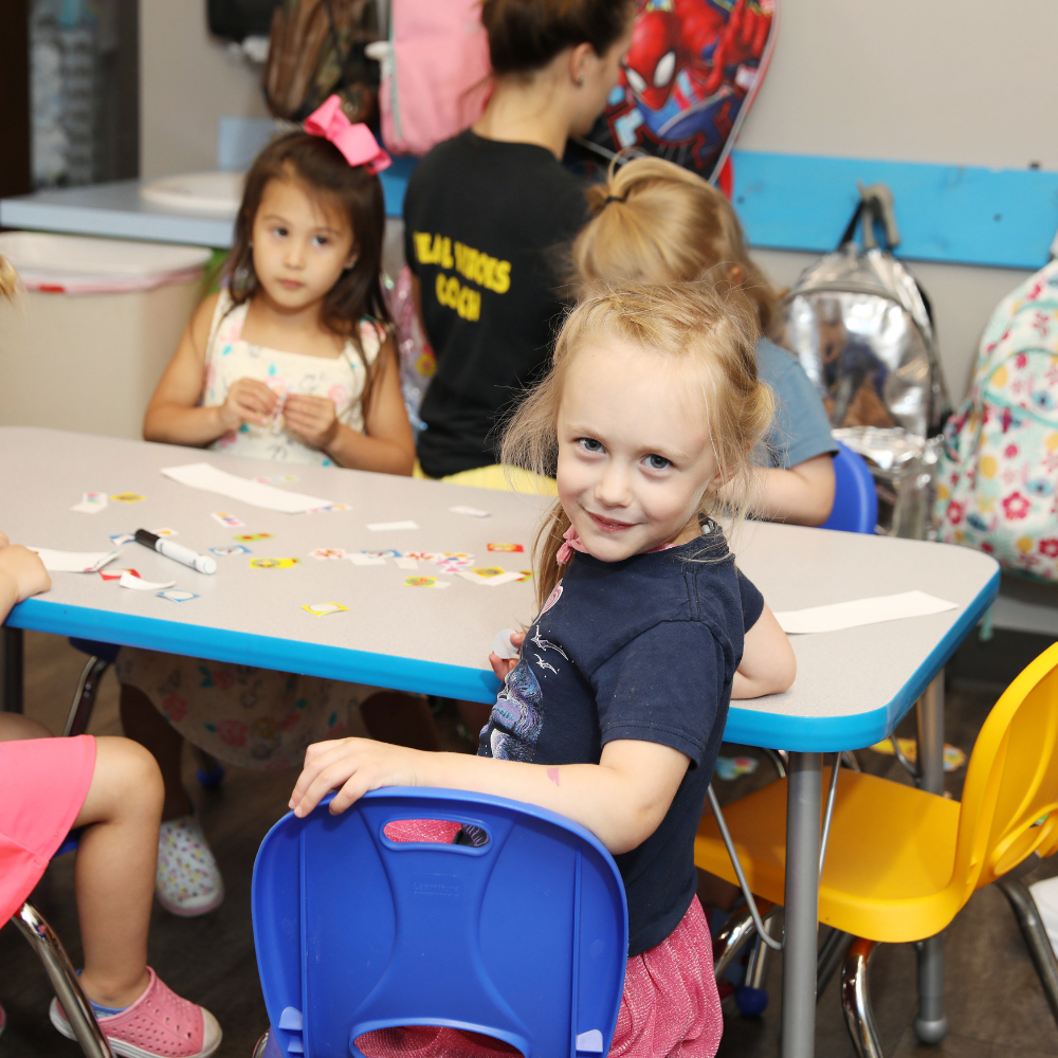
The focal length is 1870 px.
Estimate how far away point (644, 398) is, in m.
1.39
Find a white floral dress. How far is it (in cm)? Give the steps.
Pixel: (236, 689)
Endpoints: (240, 765), (244, 304)
Size in pixels = √((244 - 240)² + (765 - 304)²) = 461 px
Real size ≈ 50.1 cm
Distance = focal length × real size / size in pixels = 1870 × 50.1 / 461 = 203.2 cm
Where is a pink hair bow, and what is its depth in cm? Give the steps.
Pixel: (347, 137)
Endpoints: (314, 110), (387, 168)
Size in pixels = √((387 - 314)² + (168 - 110)²) = 93 px
Real size ≈ 11.1 cm
Distance = focal length × real size / size in pixels = 1870 × 11.1 / 93 = 223.2 cm
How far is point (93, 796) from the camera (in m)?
1.60
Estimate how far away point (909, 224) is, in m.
2.69
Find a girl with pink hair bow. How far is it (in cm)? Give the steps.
Pixel: (276, 406)
Endpoints: (206, 908), (333, 95)
Size in pixels = √((333 - 206)² + (908 - 95)²) = 823 px
Real size ≈ 96.9 cm
Distance = focal length × real size / size in pixels = 1870 × 96.9 / 823 = 220.2 cm
